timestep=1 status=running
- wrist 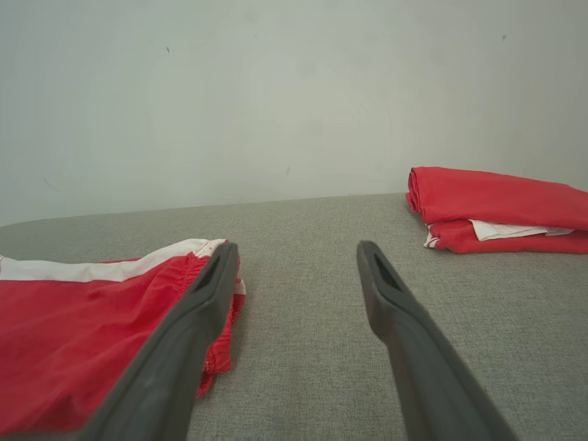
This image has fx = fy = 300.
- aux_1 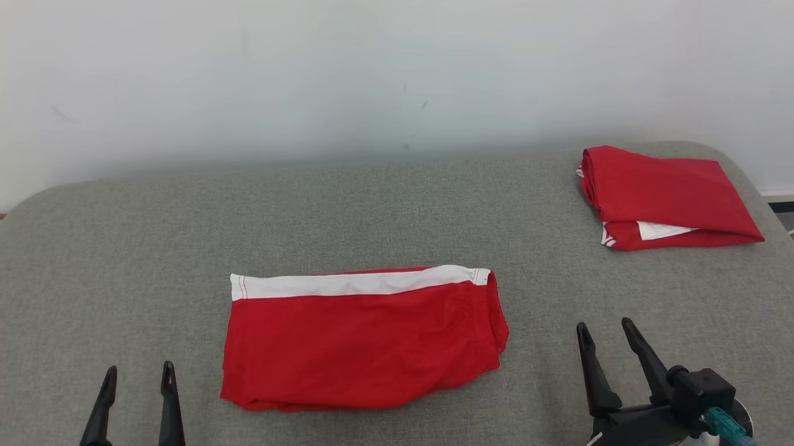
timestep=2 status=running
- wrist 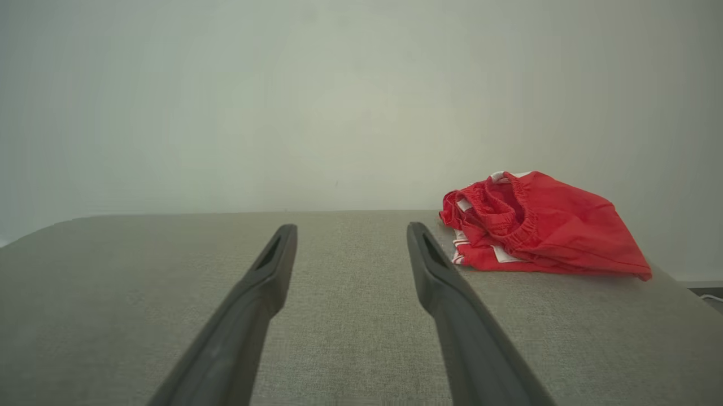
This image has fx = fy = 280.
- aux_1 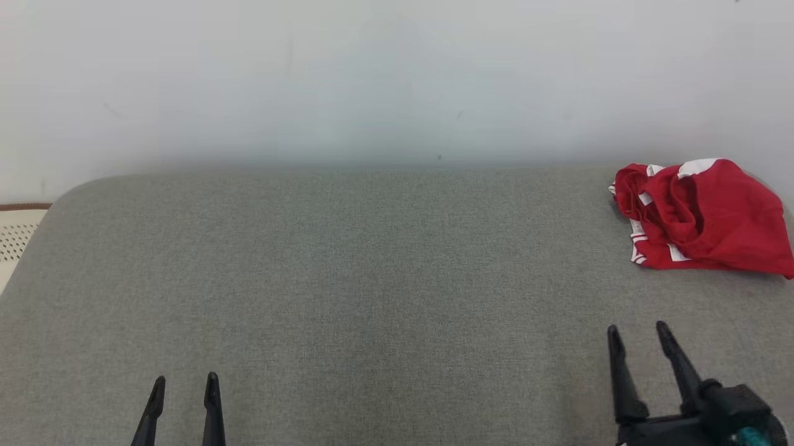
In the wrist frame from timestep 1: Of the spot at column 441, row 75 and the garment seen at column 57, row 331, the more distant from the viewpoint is the spot at column 441, row 75.
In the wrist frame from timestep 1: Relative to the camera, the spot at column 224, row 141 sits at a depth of 59.1 centimeters.
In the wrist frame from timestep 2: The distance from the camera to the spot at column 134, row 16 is 49.8 centimeters.
